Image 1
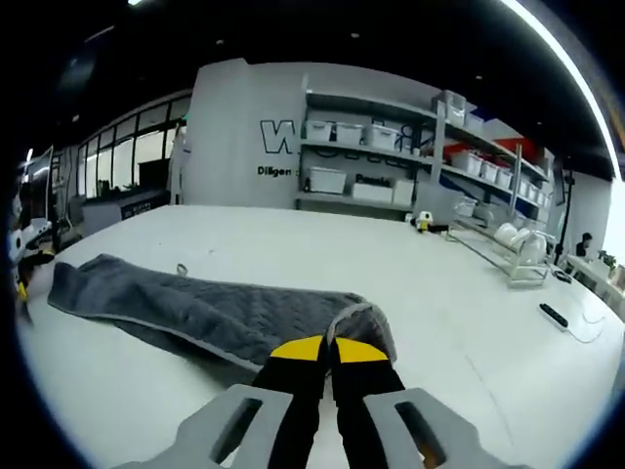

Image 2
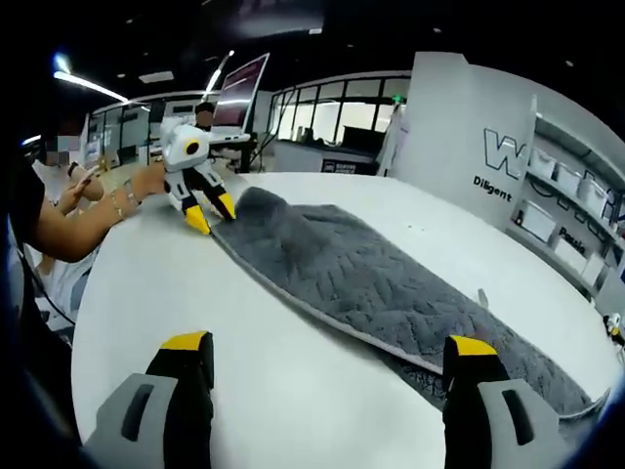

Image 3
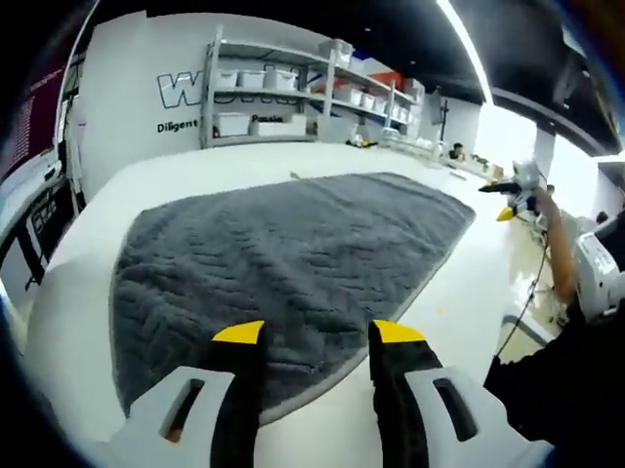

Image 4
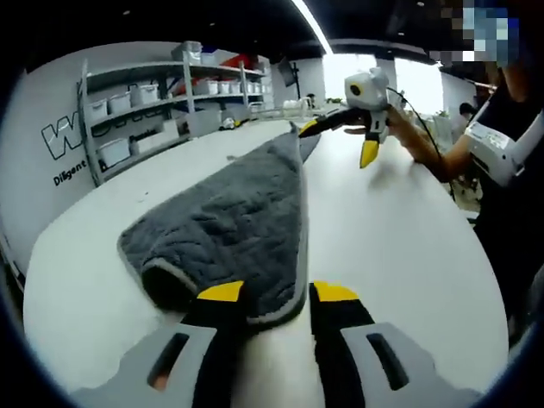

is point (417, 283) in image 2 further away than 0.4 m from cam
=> No.
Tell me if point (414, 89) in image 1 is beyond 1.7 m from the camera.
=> Yes.
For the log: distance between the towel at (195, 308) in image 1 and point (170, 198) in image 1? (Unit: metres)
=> In the real scene, the towel at (195, 308) in image 1 and point (170, 198) in image 1 are separated by 2.70 m, point to point.
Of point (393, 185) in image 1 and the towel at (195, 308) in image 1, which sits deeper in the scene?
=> Of the two, point (393, 185) in image 1 and the towel at (195, 308) in image 1, the farther is point (393, 185) in image 1.
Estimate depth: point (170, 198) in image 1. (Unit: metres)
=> The distance from the camera to point (170, 198) in image 1 is 2.12 m.
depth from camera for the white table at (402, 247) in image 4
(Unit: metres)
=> The estimated depth of the white table at (402, 247) in image 4 from the camera is 0.14 m.
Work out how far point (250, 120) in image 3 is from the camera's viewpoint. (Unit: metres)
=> Measured from the camera, point (250, 120) in image 3 is 2.42 m away.
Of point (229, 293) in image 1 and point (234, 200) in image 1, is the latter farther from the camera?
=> Yes.
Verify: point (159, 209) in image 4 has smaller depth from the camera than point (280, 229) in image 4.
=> No.
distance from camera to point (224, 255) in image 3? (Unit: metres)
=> Point (224, 255) in image 3 lies at roughly 0.20 m from the camera.
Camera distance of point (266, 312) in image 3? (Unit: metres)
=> Relative to the camera, point (266, 312) in image 3 sits at a depth of 0.15 m.
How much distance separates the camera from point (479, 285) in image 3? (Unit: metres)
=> Point (479, 285) in image 3 is at a depth of 0.19 m.
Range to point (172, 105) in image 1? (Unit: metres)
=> Point (172, 105) in image 1 has a depth from the camera of 2.39 m.
